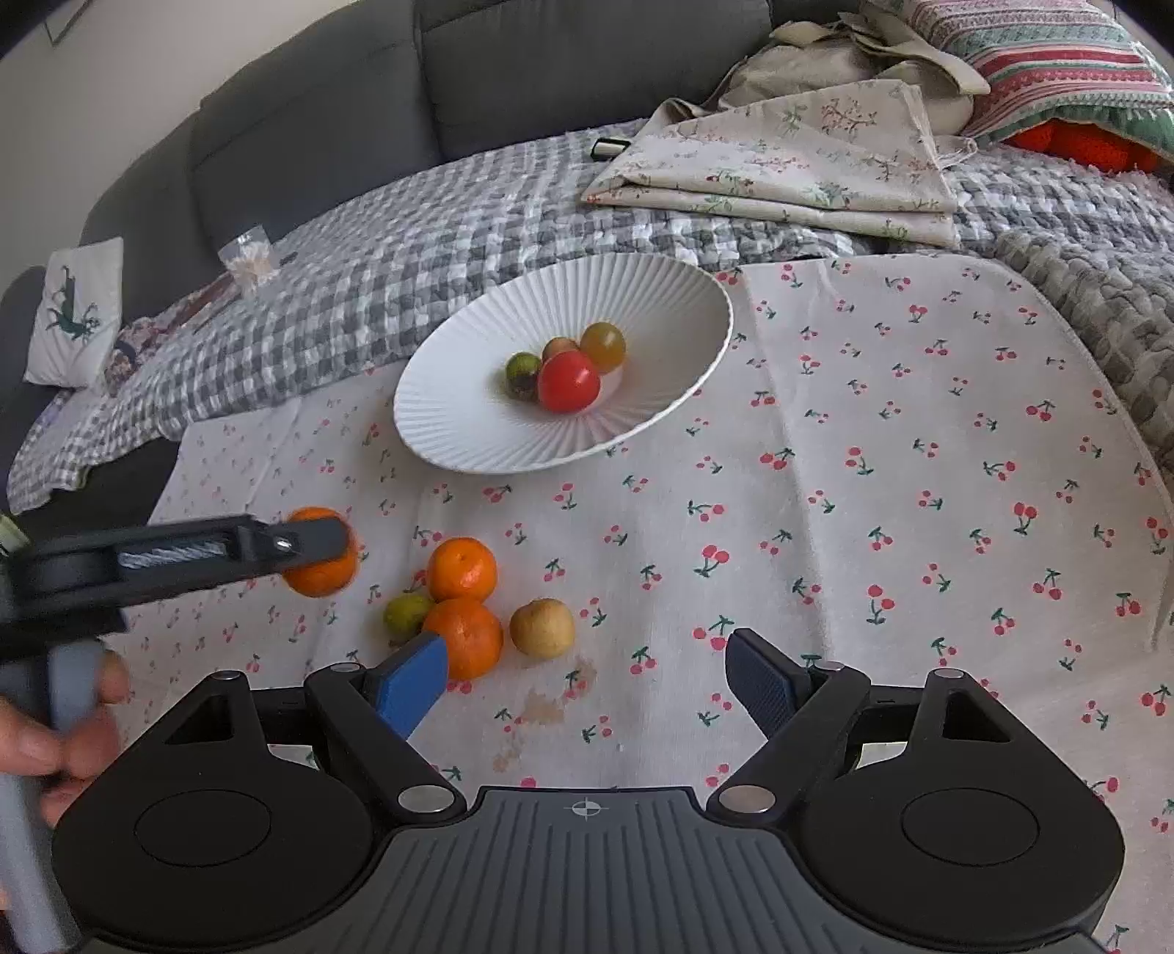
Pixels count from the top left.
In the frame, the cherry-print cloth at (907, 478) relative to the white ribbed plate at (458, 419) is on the right.
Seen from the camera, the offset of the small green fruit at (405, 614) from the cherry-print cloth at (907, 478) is 24.3 centimetres to the left, 6.5 centimetres down and 1.3 centimetres forward.
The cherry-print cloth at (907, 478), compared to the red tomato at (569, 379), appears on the right side in the image.
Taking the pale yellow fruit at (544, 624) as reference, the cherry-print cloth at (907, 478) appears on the right side in the photo.
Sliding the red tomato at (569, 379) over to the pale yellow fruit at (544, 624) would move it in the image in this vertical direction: down.
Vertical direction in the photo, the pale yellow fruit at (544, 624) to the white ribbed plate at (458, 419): up.
